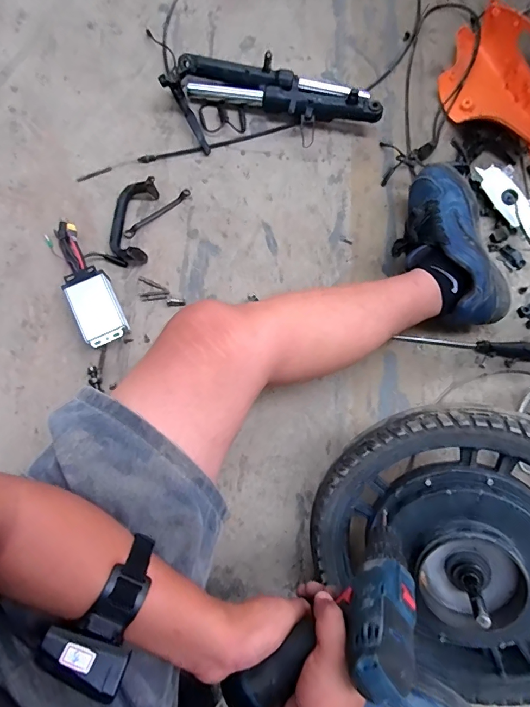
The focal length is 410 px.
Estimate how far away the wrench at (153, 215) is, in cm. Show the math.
Edges: (124, 237), (190, 191)
Physical span across the line of sight ≈ 14.2 cm
Span in pixels = sqrt((190 - 124)^2 + (237 - 191)^2) = 80 px
Depth = focal length * physical span / span in pixels = 410 * 14.2 / 80 = 72.8 cm
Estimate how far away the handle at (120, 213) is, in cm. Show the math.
Edges: (149, 176), (132, 266)
Physical span across the line of sight ≈ 15.8 cm
Span in pixels = sqrt((149 - 132)^2 + (266 - 176)^2) = 92 px
Depth = focal length * physical span / span in pixels = 410 * 15.8 / 92 = 70.4 cm
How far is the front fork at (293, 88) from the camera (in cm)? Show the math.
Edges: (178, 68), (383, 106)
Physical span across the line of sight ≈ 39.0 cm
Span in pixels = sqrt((383 - 178)^2 + (106 - 68)^2) = 208 px
Depth = focal length * physical span / span in pixels = 410 * 39.0 / 208 = 76.9 cm
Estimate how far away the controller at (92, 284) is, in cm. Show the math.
Edges: (59, 222), (110, 343)
Physical span across the line of sight ≈ 21.4 cm
Span in pixels = sqrt((110 - 59)^2 + (343 - 222)^2) = 131 px
Depth = focal length * physical span / span in pixels = 410 * 21.4 / 131 = 67.0 cm
